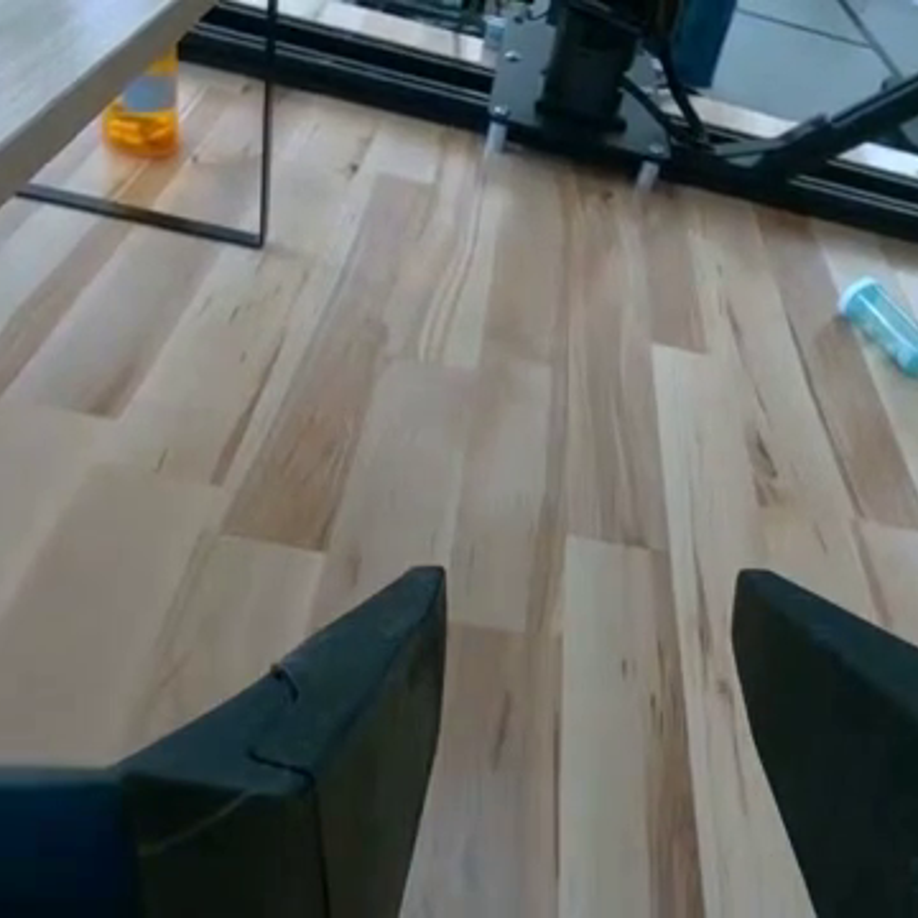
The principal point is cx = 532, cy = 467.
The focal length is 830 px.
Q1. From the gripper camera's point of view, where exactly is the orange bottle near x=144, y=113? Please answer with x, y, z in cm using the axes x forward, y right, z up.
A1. (43.8, -20.7, 18.8)

